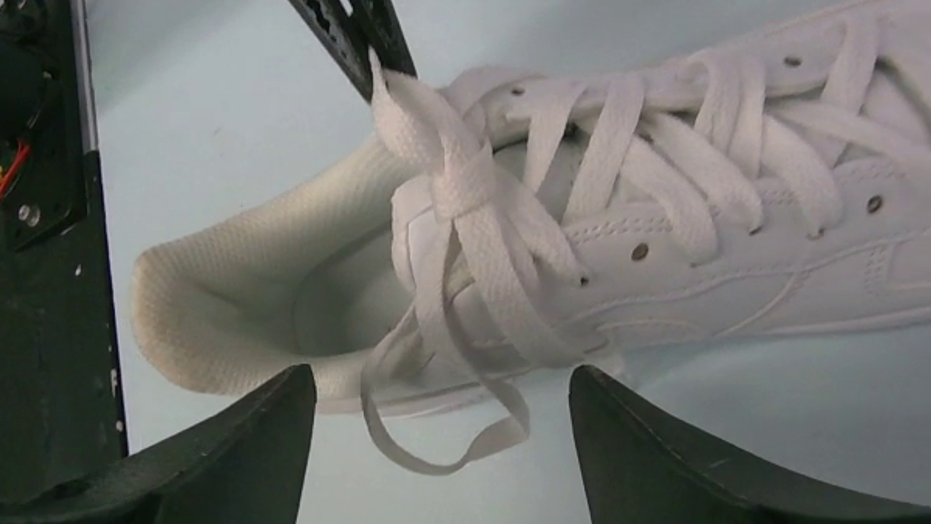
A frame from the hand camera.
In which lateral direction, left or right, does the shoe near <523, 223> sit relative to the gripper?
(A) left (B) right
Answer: B
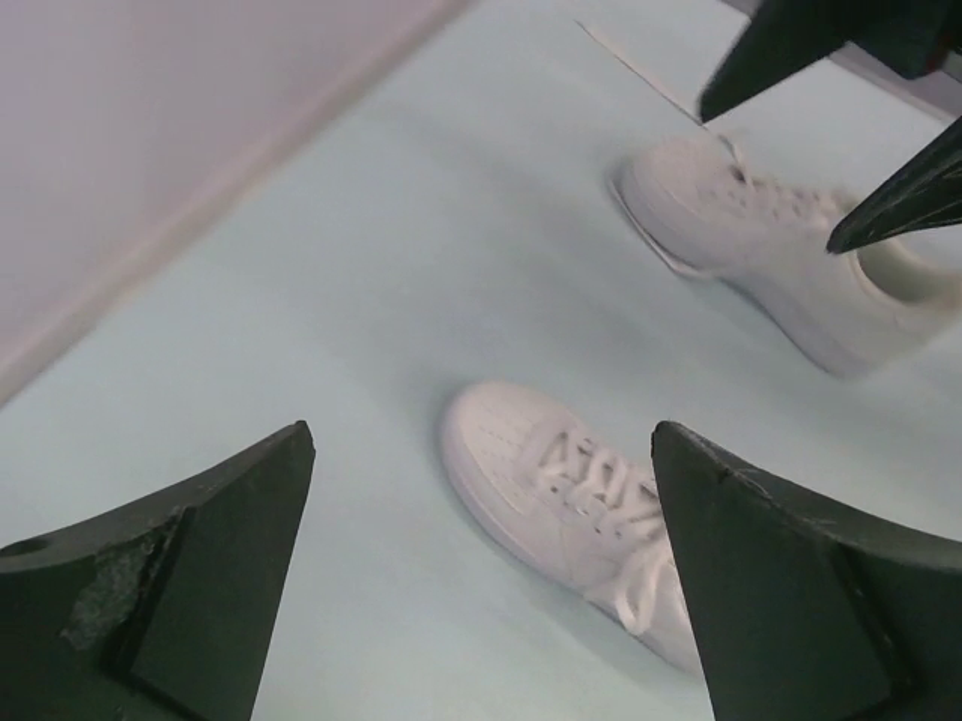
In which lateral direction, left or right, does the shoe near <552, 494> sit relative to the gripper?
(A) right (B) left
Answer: A
